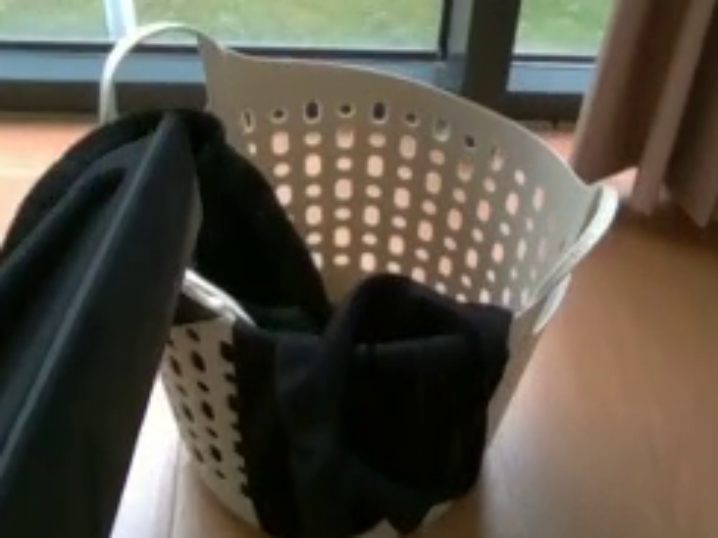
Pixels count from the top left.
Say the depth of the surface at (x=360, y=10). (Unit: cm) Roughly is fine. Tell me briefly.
Looks like 126 centimetres.
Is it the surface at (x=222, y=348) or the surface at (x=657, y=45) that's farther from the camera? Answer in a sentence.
The surface at (x=657, y=45) lies farther out.
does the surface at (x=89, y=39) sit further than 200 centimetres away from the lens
No
